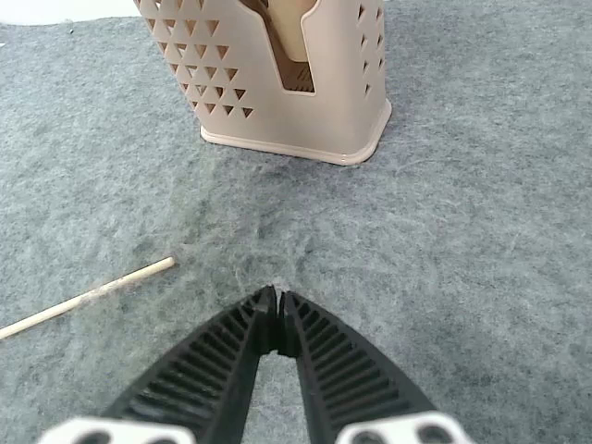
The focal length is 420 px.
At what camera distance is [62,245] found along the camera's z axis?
30.5 centimetres

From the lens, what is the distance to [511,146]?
254mm

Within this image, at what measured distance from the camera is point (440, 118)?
10.98 inches

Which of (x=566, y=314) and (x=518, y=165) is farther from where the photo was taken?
(x=518, y=165)

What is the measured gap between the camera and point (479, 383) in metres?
0.186

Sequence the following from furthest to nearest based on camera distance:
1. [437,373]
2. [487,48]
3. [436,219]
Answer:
[487,48] → [436,219] → [437,373]

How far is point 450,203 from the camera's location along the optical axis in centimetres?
24.3

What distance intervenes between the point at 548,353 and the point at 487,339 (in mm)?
25

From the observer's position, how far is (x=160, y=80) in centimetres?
39.6

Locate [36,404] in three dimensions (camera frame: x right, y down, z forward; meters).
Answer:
(-0.145, 0.105, 0.239)

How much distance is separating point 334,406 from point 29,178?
0.367 m

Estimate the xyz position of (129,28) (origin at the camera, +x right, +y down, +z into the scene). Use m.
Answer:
(-0.179, -0.211, 0.467)

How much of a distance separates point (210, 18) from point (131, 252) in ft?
0.512

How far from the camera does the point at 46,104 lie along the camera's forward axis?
41.9 cm

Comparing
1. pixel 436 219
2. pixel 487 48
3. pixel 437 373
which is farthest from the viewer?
pixel 487 48

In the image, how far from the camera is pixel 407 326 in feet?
0.687

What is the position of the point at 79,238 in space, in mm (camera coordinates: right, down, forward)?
(-153, 14, 305)

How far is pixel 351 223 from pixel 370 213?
13mm

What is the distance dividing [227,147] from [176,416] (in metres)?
0.259

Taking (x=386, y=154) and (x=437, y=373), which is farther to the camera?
(x=386, y=154)

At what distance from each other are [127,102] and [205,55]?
164mm

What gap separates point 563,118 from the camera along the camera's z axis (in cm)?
25.7
